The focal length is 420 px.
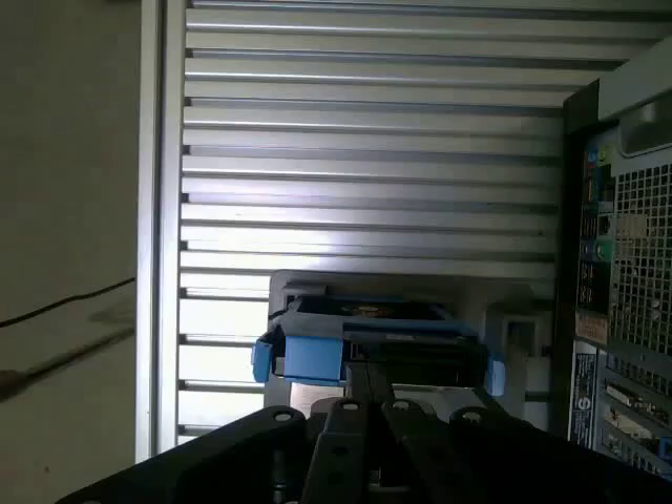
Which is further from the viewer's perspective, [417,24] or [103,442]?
[103,442]

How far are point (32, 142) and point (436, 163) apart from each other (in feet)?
3.959

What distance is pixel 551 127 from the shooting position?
338 mm

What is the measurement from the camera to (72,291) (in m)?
1.125

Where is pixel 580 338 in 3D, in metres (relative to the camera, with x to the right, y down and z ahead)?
(0.188, 0.063, 0.319)

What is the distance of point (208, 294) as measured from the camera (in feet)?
1.144

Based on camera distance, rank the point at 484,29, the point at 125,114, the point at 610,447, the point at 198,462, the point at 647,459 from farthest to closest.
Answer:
the point at 125,114 → the point at 484,29 → the point at 610,447 → the point at 647,459 → the point at 198,462

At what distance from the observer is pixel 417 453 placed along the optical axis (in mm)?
87

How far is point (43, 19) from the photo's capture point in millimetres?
1089

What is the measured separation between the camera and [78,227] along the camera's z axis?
3.657 feet

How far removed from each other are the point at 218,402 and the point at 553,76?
38.9 cm

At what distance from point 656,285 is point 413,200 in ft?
0.568

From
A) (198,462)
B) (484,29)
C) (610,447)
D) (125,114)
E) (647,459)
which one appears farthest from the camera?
(125,114)

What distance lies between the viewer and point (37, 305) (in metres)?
1.132

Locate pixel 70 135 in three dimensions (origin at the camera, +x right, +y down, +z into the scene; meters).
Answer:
(-0.715, -0.326, 1.104)

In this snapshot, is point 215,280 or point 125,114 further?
point 125,114

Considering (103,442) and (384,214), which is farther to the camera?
(103,442)

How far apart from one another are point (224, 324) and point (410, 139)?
0.716ft

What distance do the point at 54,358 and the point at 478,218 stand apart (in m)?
1.256

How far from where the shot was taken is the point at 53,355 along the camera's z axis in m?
1.149

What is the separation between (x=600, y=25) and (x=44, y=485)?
1581mm

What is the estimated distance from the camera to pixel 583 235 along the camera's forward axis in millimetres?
319

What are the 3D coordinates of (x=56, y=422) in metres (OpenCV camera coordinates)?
(-0.792, 0.467, 1.158)
